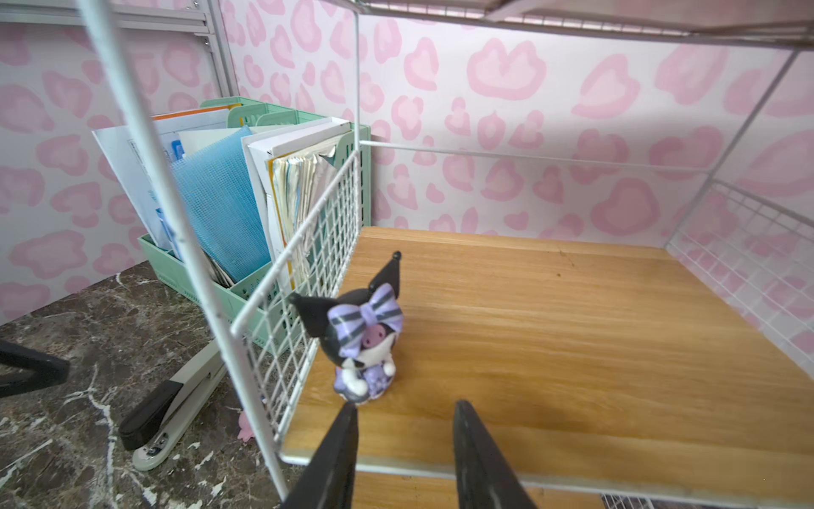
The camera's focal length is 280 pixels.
gap between jaw tips and the purple-hooded tiny toy?
(A) 4 cm
(B) 7 cm
Answer: (A) 4 cm
